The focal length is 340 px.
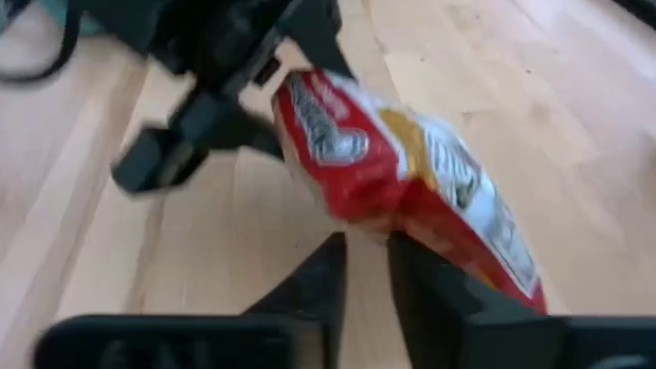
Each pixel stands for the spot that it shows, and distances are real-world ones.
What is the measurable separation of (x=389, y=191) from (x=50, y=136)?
0.31 m

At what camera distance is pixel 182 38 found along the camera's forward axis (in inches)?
6.25

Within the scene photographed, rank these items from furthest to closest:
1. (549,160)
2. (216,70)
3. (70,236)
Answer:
(549,160) > (70,236) > (216,70)

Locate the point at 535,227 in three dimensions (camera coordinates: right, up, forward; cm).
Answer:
(13.3, -2.8, 21.6)

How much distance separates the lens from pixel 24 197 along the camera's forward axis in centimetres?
24.2

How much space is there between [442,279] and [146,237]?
0.20m

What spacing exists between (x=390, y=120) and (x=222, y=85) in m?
0.10

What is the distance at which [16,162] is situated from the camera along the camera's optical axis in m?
0.26

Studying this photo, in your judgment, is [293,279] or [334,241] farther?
[334,241]

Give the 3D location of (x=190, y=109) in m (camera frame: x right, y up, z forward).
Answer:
(-0.067, 0.037, 0.168)

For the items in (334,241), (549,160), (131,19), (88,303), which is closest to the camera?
(334,241)

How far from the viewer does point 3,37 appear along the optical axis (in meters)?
0.39

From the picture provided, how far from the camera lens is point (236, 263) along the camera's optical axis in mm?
207

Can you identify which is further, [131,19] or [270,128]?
[270,128]

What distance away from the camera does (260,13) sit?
0.547ft

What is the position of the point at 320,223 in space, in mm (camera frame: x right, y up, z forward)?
(-5, -25, 222)

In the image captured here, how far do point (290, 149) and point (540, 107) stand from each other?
0.26 m

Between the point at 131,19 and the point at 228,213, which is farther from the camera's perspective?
the point at 228,213

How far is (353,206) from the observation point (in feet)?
0.35

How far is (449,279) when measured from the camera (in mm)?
71

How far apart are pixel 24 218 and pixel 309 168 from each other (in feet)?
0.76

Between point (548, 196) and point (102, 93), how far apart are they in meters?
0.38

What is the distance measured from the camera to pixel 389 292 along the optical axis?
0.19 m
